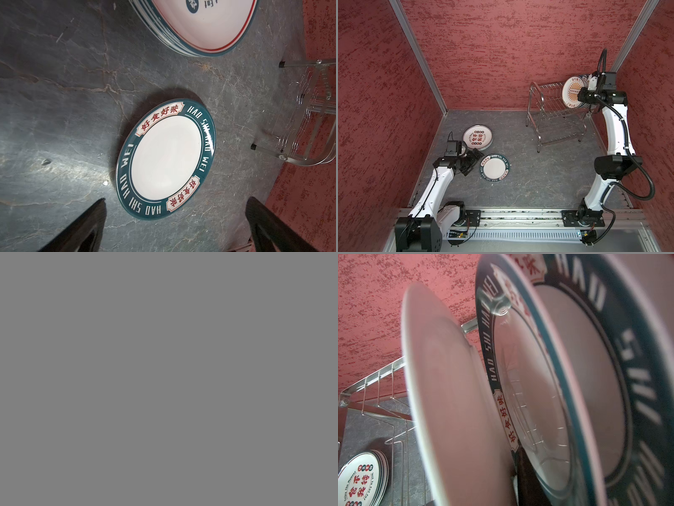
Is the teal-rimmed plate at <166, 152> in excess of 50cm from the lens?
A) No
B) Yes
A)

Is the surface at <251, 90> in excess of 10cm from the lens?
A) No
B) Yes
B)

Is the surface at <133, 94> in excess of 8cm from the lens?
A) No
B) Yes
B)

